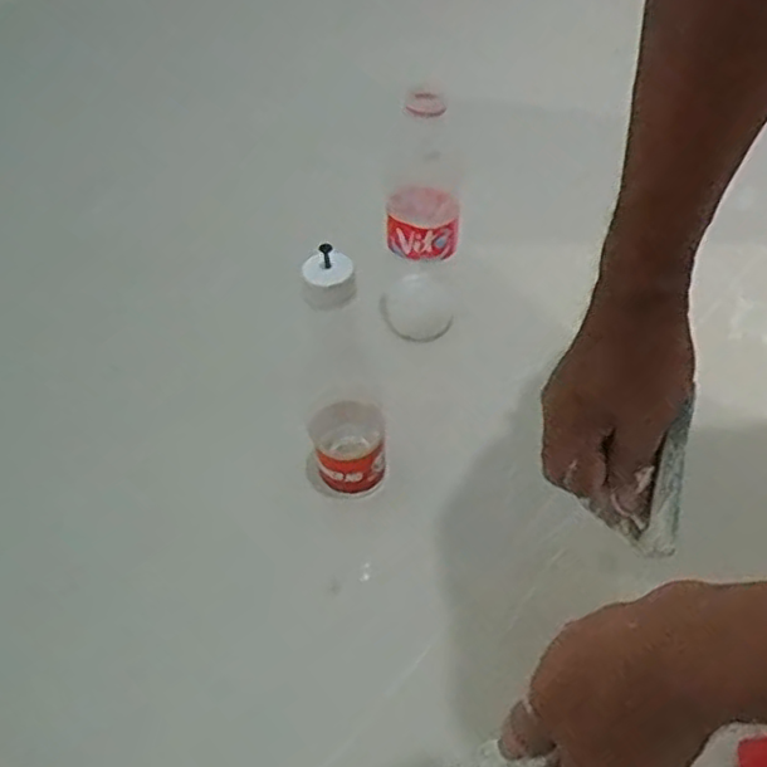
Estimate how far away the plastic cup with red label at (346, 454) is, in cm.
59.7
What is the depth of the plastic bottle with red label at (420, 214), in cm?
66.9
